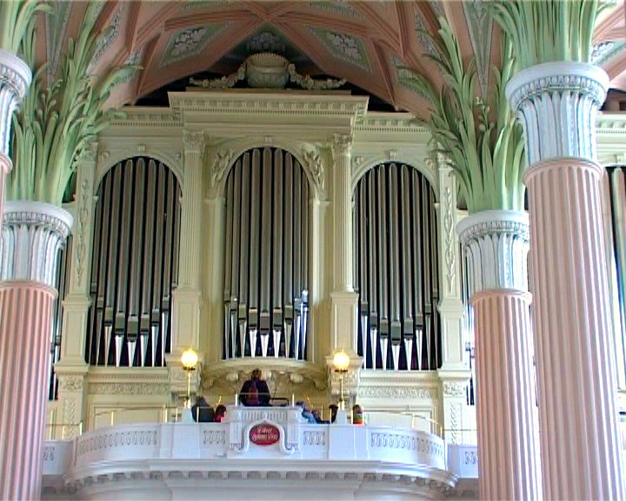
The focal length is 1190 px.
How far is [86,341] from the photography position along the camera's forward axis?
81.8ft

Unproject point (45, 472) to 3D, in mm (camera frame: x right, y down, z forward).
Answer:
(-4721, 3923, 21031)

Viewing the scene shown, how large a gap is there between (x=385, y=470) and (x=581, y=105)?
7.29 m

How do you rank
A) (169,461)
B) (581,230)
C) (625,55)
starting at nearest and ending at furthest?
(581,230) → (169,461) → (625,55)

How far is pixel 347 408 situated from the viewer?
79.2 ft

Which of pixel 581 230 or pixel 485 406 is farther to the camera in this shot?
pixel 485 406

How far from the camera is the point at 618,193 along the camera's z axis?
26266 millimetres

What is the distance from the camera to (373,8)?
24.5 meters

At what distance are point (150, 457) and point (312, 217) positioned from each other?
25.7 feet

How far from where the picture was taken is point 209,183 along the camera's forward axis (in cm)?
2612

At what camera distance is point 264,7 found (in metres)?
26.1

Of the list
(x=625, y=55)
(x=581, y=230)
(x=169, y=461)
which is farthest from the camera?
(x=625, y=55)

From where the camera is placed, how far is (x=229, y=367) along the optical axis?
79.8ft

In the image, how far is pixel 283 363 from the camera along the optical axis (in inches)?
955

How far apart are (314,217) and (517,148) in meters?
6.37

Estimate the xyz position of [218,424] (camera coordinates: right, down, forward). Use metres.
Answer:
(-1.58, 2.91, 20.00)

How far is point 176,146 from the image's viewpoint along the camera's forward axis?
2661 cm

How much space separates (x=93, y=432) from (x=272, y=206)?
7.31m

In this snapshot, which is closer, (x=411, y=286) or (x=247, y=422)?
(x=247, y=422)

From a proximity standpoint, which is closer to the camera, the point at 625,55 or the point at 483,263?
the point at 483,263

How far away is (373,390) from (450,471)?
3.91 metres

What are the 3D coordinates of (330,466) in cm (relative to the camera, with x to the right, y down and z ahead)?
(30, 358, 1975)

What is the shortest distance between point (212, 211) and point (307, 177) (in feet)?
7.35
